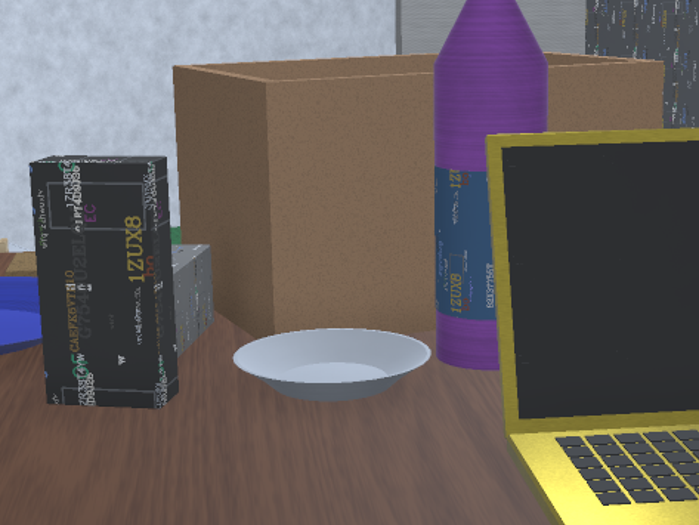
which one closer to camera, the spot at (628, 213) or the spot at (424, 231)?
=> spot at (628, 213)
Camera-to-bottle seen at (469, 107) range? Give it in millimetres. Roughly is fine. Just the number.
=> 1000
Does the spot at (655, 405) sit beyond the 400 millimetres mark from the camera?
=> yes
How far away does the spot at (486, 250) sit from the point where this was shot? Give it in millimetres. Roughly is fine. Just the number.
=> 1018
Can you tell how far the spot at (640, 116) is from the camera? Give it in millimetres. Roughly is fine. Just the number.
=> 1204
I'd like the distance from the camera to the spot at (314, 411). Give it in millimetres. Roughly is fine. Just the number.
=> 948
Could you work out the distance between the spot at (424, 231) and the bottle seen at (469, 107)? Give it in millimetres. Roughly is fine. Just the number.
=> 166
How far is the spot at (640, 116) located from the spot at (628, 213)? Give it in millimetres. Roughly is fine. Just the number.
=> 347
